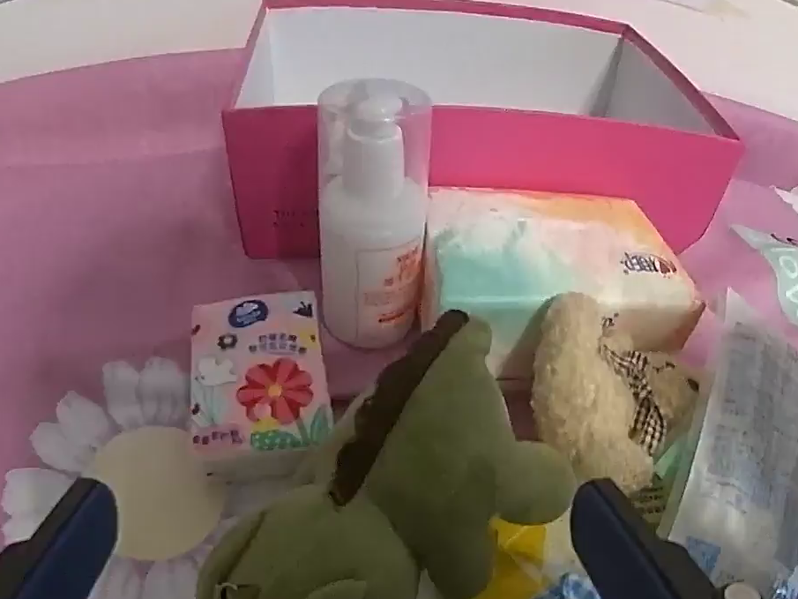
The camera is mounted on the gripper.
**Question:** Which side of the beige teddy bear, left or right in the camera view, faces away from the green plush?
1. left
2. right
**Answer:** 2

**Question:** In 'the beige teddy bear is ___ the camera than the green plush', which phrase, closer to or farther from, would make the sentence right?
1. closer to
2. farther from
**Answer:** 2

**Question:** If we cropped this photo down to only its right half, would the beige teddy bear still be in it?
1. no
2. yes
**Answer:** 2

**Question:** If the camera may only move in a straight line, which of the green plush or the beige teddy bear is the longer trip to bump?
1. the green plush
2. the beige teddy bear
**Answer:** 2

